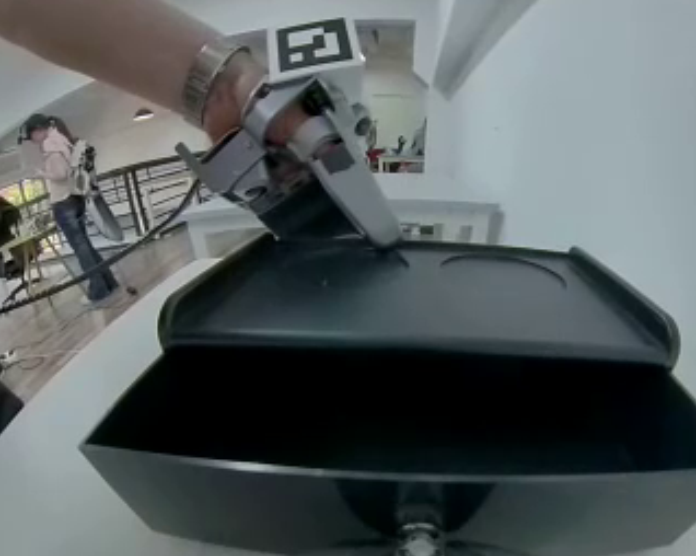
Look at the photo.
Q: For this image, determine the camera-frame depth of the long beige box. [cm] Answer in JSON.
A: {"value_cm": null}
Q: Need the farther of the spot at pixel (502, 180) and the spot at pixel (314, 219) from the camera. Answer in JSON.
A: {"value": "spot at pixel (502, 180)"}
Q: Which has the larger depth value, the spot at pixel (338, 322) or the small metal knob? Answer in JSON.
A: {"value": "spot at pixel (338, 322)"}
